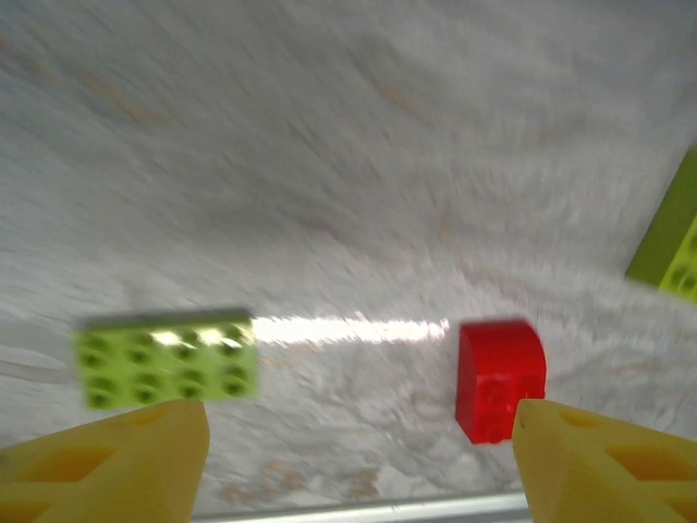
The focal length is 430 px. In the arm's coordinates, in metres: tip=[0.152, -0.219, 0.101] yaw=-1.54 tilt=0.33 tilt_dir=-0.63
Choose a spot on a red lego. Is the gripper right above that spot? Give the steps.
Red lego: at (500, 379)
Going straight down, the gripper lands at: (317, 310)
Offset right in the image ≈ 0.072 m
Offset up in the image ≈ -0.029 m
Image right, in the arm's axes = (cos(yaw), sin(yaw)) = (cos(-1.54), sin(-1.54)) = (0.031, -1.000)
Image up, in the arm's axes = (-sin(yaw), cos(yaw)) = (1.000, 0.031)
Move = offset right × image right + offset up × image up = 0.072 × (0.031, -1.000) + (-0.029) × (1.000, 0.031) = (-0.027, -0.073) m
Goal = tip + move = (0.152, -0.219) + (-0.027, -0.073) = (0.125, -0.292) m
Distance to move = √((-0.027)² + (-0.073)²) = 0.078 m
Lined up (within 0.02 m)? 0.078 ≥ 0.02, so no
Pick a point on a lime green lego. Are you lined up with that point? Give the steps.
Lime green lego: at (166, 356)
Going straight down, the gripper lands at: (317, 310)
Offset right in the image ≈ -0.058 m
Offset up in the image ≈ -0.012 m
Image right, in the arm's axes = (cos(yaw), sin(yaw)) = (cos(-1.54), sin(-1.54)) = (0.031, -1.000)
Image up, in the arm's axes = (-sin(yaw), cos(yaw)) = (1.000, 0.031)
Move = offset right × image right + offset up × image up = -0.058 × (0.031, -1.000) + (-0.012) × (1.000, 0.031) = (-0.014, 0.058) m
Goal = tip + move = (0.152, -0.219) + (-0.014, 0.058) = (0.138, -0.161) m
Distance to move = √((-0.014)² + 0.058²) = 0.060 m
Lined up (within 0.02 m)? 0.060 ≥ 0.02, so no
